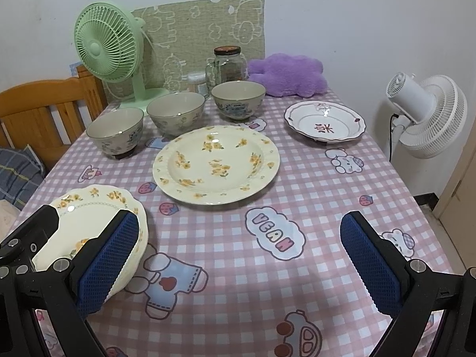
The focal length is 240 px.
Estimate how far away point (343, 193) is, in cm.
34.8
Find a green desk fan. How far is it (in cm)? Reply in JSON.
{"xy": [107, 35], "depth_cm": 44.8}
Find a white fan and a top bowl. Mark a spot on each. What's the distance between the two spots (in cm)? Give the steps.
White fan: pixel (433, 106), depth ≈ 55.3 cm
Top bowl: pixel (233, 101), depth ≈ 49.1 cm
Gap in the image plane ≈ 59.5 cm
Depth gap = 55.3 − 49.1 = 6.2 cm
Straight-line distance = √(gap in the image plane² + depth gap²) = √(59.5² + 6.2²) = 59.8 cm
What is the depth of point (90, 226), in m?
0.299
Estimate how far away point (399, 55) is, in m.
0.681
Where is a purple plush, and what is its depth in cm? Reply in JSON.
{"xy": [283, 74], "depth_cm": 63.9}
